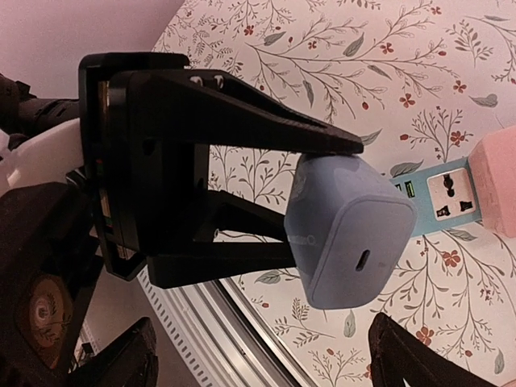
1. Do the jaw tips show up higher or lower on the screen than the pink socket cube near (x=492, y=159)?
The jaw tips are lower in the photo.
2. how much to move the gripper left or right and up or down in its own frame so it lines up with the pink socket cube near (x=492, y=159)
The gripper should go 12.5 cm right and 5.6 cm up.
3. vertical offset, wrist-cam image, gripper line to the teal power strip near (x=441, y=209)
Just 0.2 cm up.
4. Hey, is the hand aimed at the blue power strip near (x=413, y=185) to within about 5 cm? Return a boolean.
False
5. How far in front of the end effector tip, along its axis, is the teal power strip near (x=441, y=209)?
The teal power strip near (x=441, y=209): 9.0 cm.
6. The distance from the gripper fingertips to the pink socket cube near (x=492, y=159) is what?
Roughly 14.5 cm.
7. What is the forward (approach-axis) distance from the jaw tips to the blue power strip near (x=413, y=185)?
About 11.1 cm.
